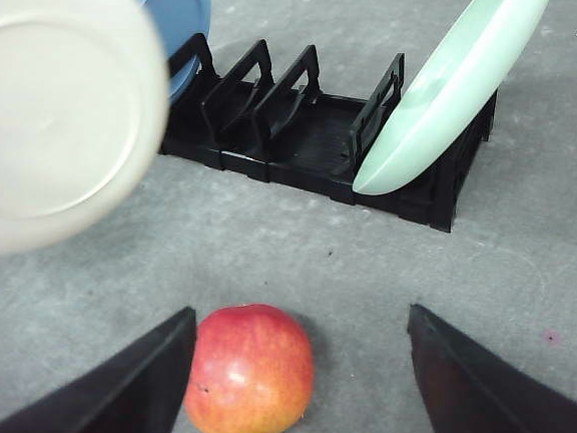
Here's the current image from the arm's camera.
Quick one: depth of the surface at column 418, row 221?
[A] 20 centimetres [B] 35 centimetres
B
Tell me the distance from the viewpoint to the surface at column 505, row 24.
[A] 22 centimetres [B] 11 centimetres
A
Say the depth of the surface at column 443, row 21.
[A] 52 centimetres [B] 85 centimetres
A
I need to know if the surface at column 317, row 204 is closer than 20 centimetres to the camera.
[A] Yes [B] No
B
Camera-to-surface at column 42, row 66 range?
[A] 25 centimetres [B] 13 centimetres
A
How much extra distance from the camera does the surface at column 155, row 193 have compared with the surface at column 272, row 342?
[A] 10 centimetres [B] 20 centimetres [C] 14 centimetres
B
